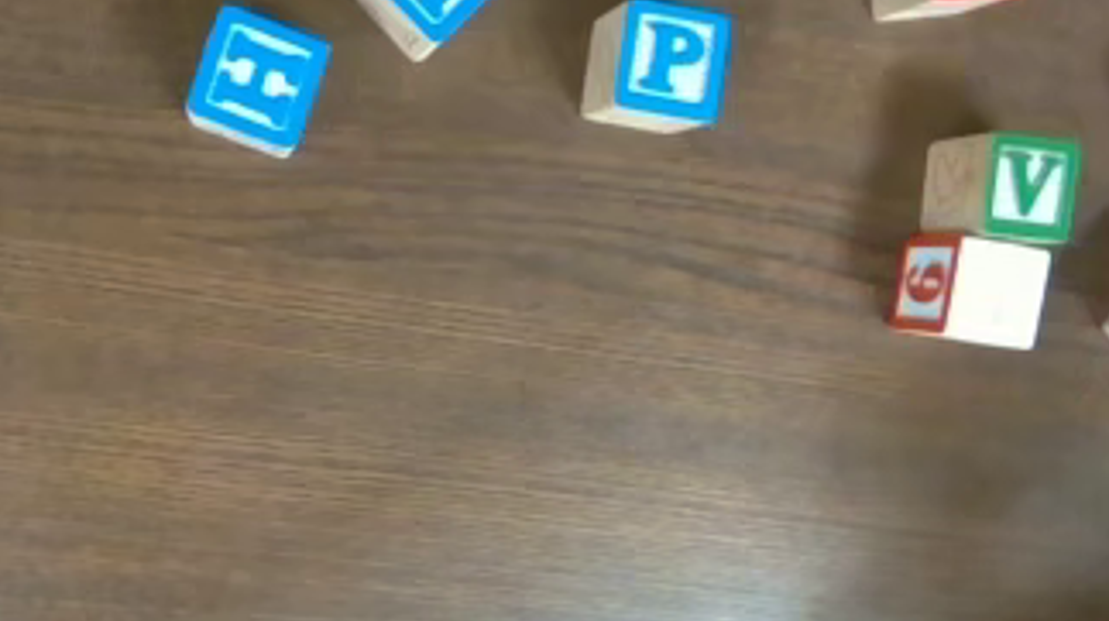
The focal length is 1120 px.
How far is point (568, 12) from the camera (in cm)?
33.3
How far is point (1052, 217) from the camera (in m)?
0.33
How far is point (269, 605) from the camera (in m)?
0.34
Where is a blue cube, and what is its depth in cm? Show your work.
Position in the image: (266, 60)
Edge pixels: (237, 138), (279, 26)
Size in pixels = sqrt((279 - 237)^2 + (138 - 26)^2) = 120 px
Real size ≈ 3.1 cm
Depth = focal length * real size / size in pixels = 1120 * 3.1 / 120 = 28.9 cm
